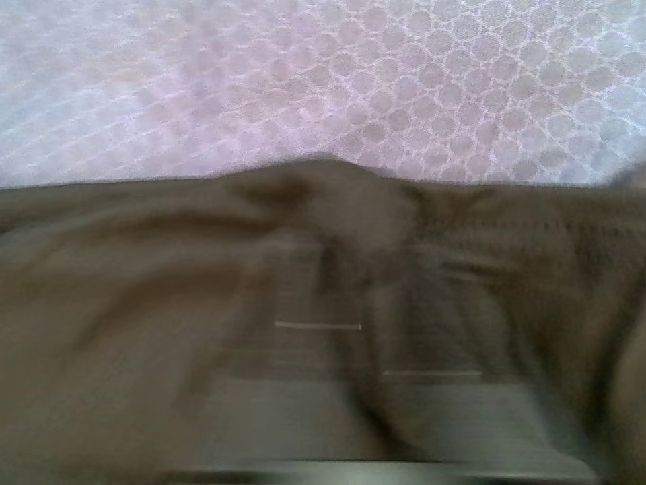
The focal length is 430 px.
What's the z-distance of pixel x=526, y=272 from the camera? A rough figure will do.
approx. 15 cm
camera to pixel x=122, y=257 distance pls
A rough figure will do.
approx. 17 cm
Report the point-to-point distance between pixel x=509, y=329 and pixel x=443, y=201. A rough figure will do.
approx. 5 cm
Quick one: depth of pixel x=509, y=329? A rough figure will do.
approx. 15 cm
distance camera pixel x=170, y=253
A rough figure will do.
approx. 17 cm
